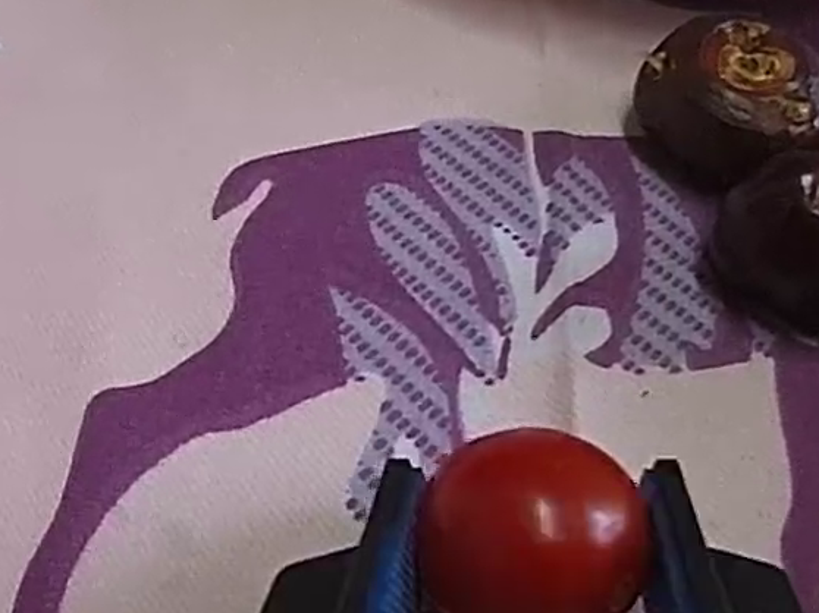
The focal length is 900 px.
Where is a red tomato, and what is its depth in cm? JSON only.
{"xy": [536, 538], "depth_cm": 10.1}
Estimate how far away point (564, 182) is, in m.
0.17
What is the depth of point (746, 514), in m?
0.13
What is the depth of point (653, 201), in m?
0.17
